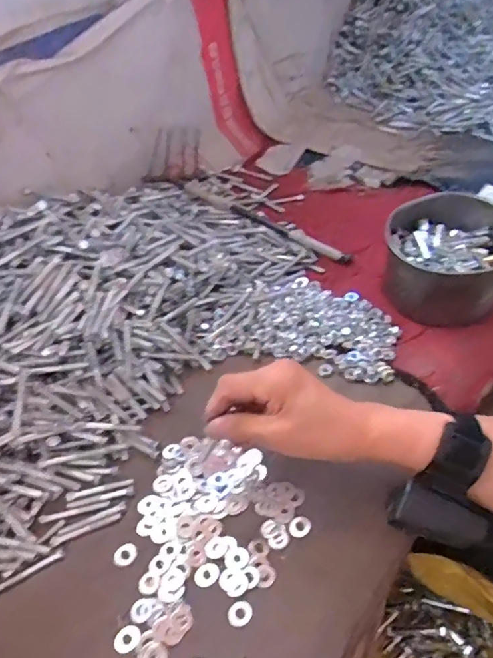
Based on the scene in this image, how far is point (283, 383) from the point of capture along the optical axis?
13.66 inches

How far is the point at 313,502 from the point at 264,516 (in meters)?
0.045

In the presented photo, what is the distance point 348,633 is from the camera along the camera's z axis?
13.18 inches

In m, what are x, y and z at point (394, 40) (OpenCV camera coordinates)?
(0.291, -0.554, 0.981)

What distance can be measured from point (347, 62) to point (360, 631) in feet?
3.286

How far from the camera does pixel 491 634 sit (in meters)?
0.415

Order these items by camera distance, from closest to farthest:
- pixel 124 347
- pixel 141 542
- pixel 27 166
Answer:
pixel 141 542, pixel 124 347, pixel 27 166

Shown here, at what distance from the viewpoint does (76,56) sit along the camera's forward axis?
1.963 ft

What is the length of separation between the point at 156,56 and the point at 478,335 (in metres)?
0.571

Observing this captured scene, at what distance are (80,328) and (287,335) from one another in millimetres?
209

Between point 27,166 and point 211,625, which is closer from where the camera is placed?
point 211,625

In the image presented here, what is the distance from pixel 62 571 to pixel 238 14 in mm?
807

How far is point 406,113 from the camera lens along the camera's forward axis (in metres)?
0.906

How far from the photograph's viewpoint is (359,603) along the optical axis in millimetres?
348

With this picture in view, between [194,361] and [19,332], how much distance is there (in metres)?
0.170

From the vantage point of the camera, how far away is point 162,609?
1.137ft

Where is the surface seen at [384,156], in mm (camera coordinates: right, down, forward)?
(226, -278, 802)

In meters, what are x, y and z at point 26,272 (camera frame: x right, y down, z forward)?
(-0.215, -0.053, 0.498)

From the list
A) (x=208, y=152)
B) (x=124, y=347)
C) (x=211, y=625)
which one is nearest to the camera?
(x=211, y=625)

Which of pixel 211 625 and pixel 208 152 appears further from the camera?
pixel 208 152

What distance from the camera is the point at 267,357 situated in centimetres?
51.5

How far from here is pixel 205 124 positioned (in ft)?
2.719

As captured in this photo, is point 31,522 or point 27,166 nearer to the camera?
point 31,522
